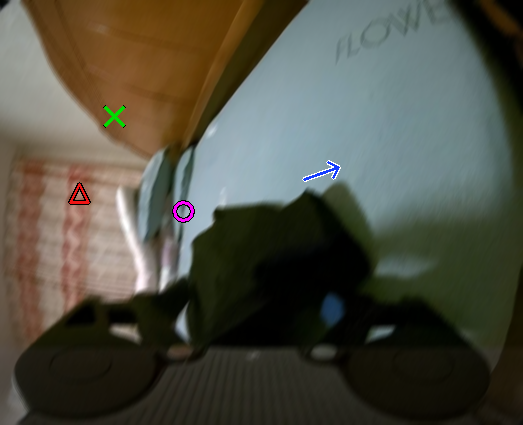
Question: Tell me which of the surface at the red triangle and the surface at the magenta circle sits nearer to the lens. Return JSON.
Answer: {"value": "surface at the magenta circle"}

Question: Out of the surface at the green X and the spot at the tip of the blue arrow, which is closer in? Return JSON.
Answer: {"value": "spot at the tip of the blue arrow"}

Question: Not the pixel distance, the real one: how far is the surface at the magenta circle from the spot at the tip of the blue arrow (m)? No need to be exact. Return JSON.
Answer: {"value_m": 0.93}

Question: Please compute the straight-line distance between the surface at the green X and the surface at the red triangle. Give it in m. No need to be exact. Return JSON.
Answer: {"value_m": 1.77}

